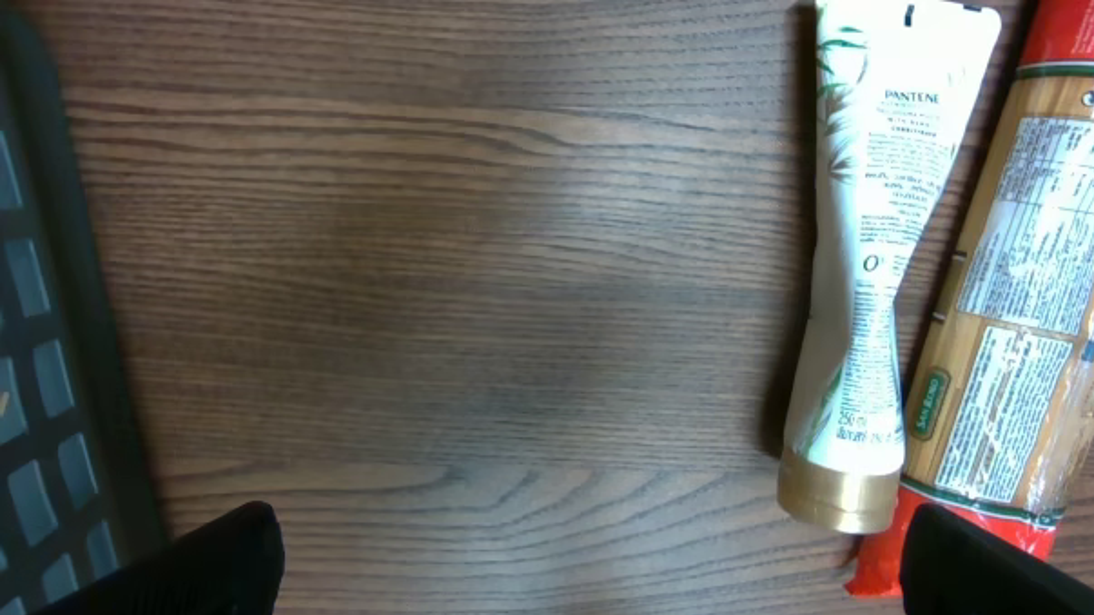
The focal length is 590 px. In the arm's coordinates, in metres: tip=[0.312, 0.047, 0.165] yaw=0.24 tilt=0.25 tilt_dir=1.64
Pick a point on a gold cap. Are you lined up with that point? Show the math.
Gold cap: at (837, 499)
Going straight down, the gripper lands at: (564, 320)
Offset right in the image ≈ 0.108 m
Offset up in the image ≈ -0.063 m
Image right, in the arm's axes = (cos(yaw), sin(yaw)) = (cos(0.24), sin(0.24)) = (0.971, 0.238)
Image up, in the arm's axes = (-sin(yaw), cos(yaw)) = (-0.238, 0.971)
Move = offset right × image right + offset up × image up = 0.108 × (0.971, 0.238) + (-0.063) × (-0.238, 0.971) = (0.120, -0.035) m
Goal = tip + move = (0.312, 0.047) + (0.120, -0.035) = (0.432, 0.012) m
Distance to move = √(0.120² + (-0.035)²) = 0.125 m
Lined up (within 0.02 m)? 0.125 ≥ 0.02, so no
